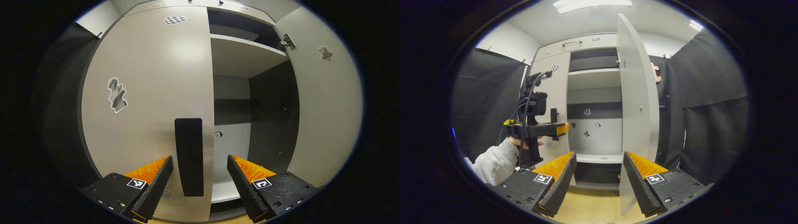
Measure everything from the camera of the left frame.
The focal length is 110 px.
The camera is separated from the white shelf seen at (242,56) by 24.6 cm.
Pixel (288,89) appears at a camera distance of 23.2 cm.
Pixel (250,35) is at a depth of 29.2 cm.
